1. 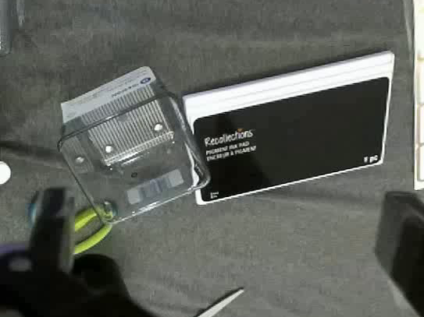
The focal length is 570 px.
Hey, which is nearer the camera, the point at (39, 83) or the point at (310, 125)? point at (39, 83)
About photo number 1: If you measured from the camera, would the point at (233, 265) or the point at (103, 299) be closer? point at (103, 299)
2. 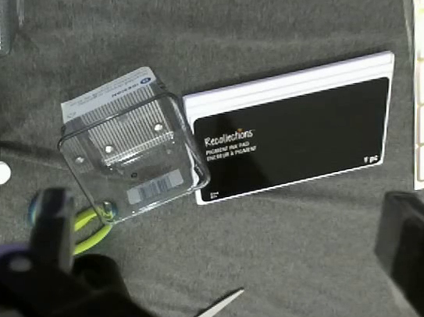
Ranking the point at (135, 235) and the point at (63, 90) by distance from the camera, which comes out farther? point at (135, 235)
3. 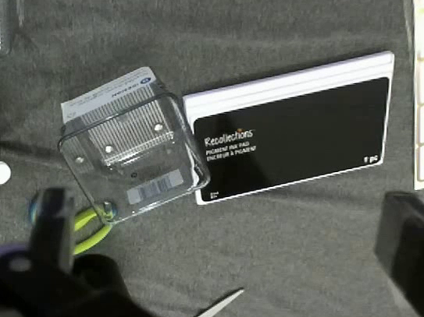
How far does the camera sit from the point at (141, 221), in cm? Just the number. 60.1
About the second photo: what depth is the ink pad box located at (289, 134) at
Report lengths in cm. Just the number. 56.7
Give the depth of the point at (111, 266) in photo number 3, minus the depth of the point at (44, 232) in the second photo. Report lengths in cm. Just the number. 47.8
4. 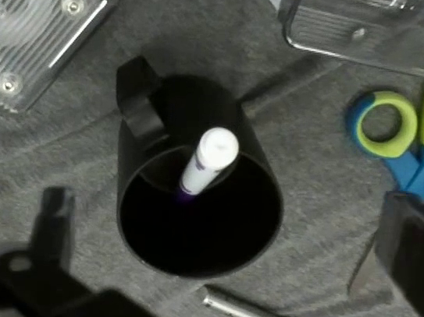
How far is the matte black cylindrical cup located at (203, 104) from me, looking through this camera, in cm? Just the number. 33.7
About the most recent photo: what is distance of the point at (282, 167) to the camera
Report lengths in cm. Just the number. 42.1
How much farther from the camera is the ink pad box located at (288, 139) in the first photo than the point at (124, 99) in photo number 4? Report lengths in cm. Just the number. 27.8
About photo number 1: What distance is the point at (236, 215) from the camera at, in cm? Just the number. 62.8
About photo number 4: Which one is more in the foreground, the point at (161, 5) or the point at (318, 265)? point at (161, 5)
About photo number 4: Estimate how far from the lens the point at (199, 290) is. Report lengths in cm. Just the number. 47.6
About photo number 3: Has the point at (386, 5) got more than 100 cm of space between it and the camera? no
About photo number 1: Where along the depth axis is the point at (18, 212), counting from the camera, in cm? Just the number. 56.0
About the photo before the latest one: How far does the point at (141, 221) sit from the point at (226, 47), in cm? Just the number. 20.6
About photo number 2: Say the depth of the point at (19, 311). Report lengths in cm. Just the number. 10.2
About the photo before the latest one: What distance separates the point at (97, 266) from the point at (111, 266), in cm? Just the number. 1.5
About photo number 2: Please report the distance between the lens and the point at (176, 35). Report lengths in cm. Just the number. 49.6
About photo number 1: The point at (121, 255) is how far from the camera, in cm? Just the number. 62.1
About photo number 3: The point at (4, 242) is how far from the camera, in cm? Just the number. 57.7
